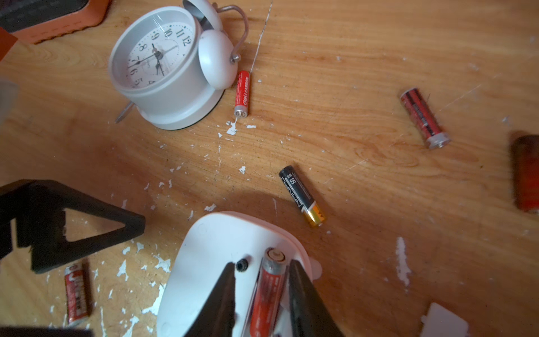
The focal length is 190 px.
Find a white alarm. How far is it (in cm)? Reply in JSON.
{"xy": [171, 88], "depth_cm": 17.1}
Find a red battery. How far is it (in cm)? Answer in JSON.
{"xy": [436, 138], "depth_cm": 13.9}
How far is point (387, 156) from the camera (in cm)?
15.4
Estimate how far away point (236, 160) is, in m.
0.185
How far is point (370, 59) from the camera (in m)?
0.184
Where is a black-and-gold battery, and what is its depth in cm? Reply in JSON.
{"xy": [306, 202], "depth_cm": 14.4}
